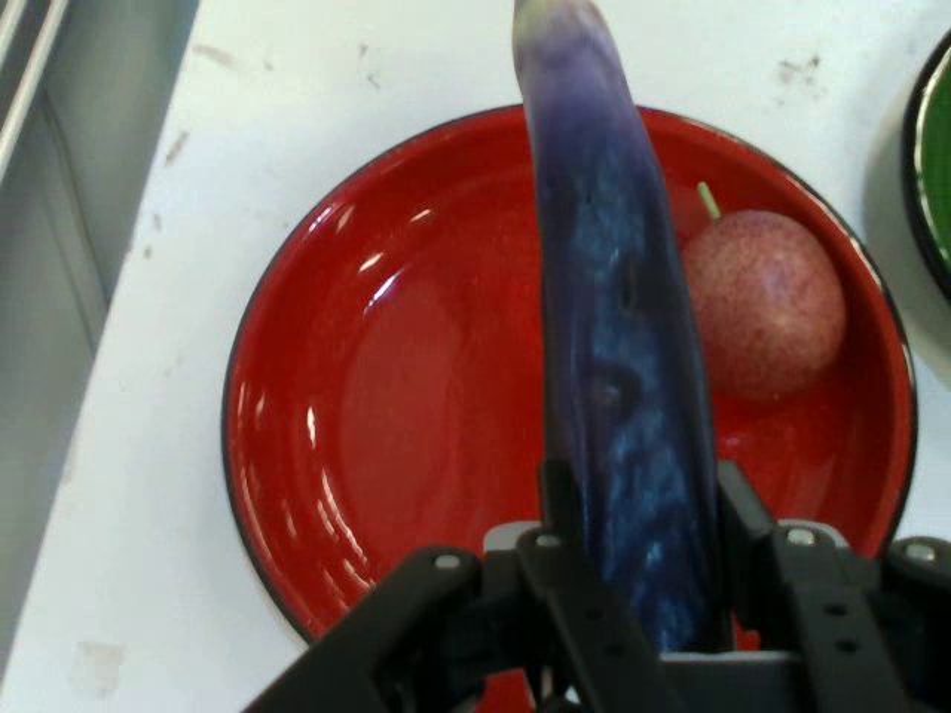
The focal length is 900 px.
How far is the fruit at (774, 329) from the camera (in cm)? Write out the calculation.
Real span ≈ 6.4 cm
Edge pixels: (747, 211), (790, 393)
Apparent span = √((790 − 747)² + (393 − 211)²) = 187 px
Distance = focal length × real span ÷ apparent span = 900 × 6.4 ÷ 187 = 30.8 cm
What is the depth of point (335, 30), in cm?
44.2
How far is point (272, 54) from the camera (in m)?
0.44
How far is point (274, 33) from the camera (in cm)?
44.7
